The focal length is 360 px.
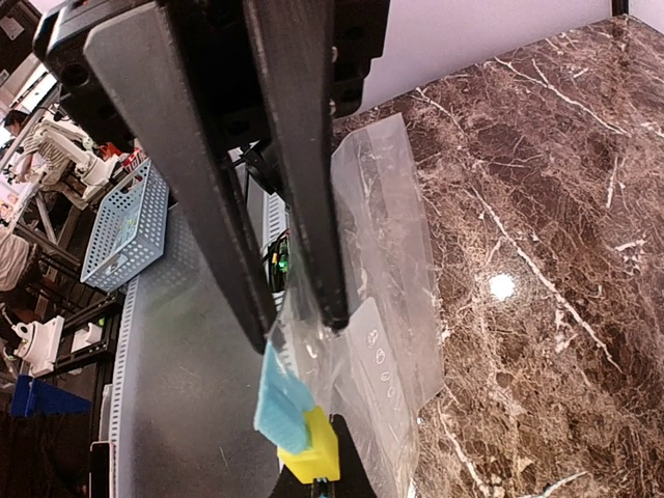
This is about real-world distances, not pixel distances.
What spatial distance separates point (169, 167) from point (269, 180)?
1.294 feet

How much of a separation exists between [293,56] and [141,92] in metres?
0.030

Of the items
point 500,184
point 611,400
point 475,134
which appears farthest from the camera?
point 475,134

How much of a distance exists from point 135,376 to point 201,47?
2.011ft

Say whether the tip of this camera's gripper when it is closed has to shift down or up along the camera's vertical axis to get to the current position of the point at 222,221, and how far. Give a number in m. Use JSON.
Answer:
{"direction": "up", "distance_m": 0.057}

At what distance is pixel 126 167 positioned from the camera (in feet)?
2.567

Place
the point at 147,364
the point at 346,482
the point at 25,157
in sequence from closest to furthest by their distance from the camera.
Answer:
the point at 346,482 < the point at 147,364 < the point at 25,157

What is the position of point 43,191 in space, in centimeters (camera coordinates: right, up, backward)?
(-275.4, 57.4, -272.5)

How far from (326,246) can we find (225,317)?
18.56 inches

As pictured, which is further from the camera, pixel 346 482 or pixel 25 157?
pixel 25 157

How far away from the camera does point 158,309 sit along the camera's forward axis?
1.959 feet

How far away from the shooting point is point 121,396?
20.95 inches

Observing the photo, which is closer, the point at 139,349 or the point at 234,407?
the point at 234,407

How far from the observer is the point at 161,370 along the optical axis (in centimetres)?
51.6

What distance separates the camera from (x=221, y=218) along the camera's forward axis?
0.064 meters

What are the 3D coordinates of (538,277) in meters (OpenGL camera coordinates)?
(0.226, -0.029, -0.324)

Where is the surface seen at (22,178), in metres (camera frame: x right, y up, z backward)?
(-2.727, 0.643, -2.386)

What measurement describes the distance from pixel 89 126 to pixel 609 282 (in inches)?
16.53

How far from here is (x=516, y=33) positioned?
51.8cm

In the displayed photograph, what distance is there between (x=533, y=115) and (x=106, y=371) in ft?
2.853

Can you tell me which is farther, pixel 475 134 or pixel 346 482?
pixel 475 134

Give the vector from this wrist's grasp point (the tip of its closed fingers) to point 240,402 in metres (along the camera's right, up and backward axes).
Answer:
(-0.106, -0.143, -0.325)

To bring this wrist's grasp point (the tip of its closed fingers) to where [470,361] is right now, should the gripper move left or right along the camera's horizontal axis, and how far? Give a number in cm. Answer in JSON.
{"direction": "right", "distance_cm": 14.6}

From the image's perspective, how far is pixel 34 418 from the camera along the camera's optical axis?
2.304ft

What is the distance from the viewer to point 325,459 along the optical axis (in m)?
0.064

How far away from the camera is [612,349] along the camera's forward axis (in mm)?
250

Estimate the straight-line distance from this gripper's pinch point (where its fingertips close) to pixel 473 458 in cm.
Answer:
26.5
